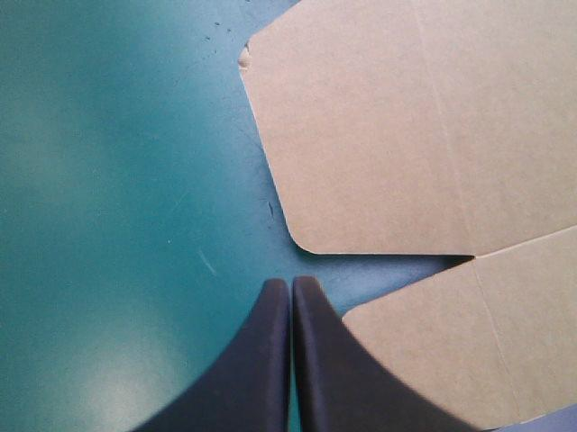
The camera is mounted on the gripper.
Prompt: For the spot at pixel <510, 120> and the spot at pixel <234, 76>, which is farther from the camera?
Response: the spot at pixel <234, 76>

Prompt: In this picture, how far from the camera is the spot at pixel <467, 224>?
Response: 9.1 in

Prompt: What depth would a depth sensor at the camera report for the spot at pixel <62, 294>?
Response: 10.6 in

